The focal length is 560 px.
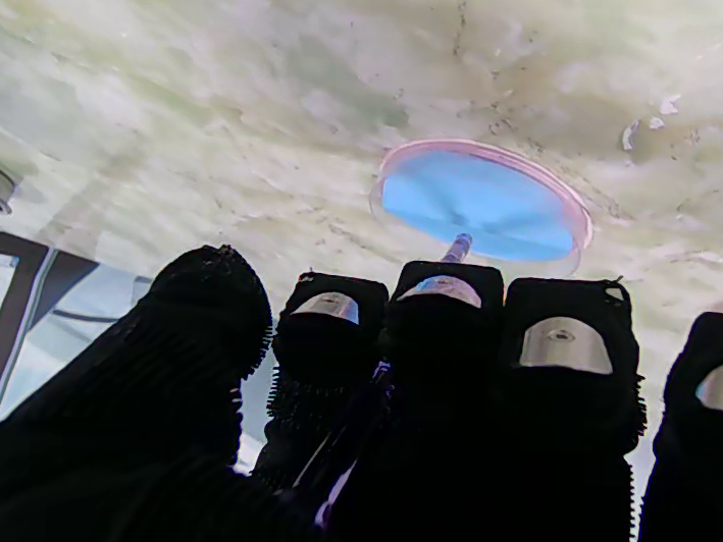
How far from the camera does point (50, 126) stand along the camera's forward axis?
0.317m

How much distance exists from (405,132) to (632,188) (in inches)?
3.14

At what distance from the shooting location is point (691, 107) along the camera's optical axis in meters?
0.140

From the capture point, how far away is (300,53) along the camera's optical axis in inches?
7.27

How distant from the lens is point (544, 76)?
0.498ft

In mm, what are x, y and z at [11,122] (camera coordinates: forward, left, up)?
(335, 195, 82)

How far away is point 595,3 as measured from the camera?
126mm

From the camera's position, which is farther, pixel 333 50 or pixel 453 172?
pixel 453 172

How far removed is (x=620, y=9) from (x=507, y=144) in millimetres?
61

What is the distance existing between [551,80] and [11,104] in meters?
0.285

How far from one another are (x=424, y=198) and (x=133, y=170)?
0.614ft

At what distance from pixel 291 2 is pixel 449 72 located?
5.0 centimetres

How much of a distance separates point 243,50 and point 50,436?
0.157 metres

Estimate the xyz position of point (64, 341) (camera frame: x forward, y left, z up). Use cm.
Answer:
(72.9, 36.7, -8.9)

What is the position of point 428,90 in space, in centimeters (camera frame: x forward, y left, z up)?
(17.5, -2.2, 5.6)

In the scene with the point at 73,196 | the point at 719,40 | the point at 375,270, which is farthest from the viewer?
the point at 73,196

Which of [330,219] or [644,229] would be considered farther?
[330,219]

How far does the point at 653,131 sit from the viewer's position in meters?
0.153

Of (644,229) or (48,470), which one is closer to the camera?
(48,470)

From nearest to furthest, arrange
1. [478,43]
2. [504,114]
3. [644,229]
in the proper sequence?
1. [478,43]
2. [504,114]
3. [644,229]

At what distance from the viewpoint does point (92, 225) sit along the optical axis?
1.549 ft

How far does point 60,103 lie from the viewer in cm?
28.7

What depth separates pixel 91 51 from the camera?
233 mm
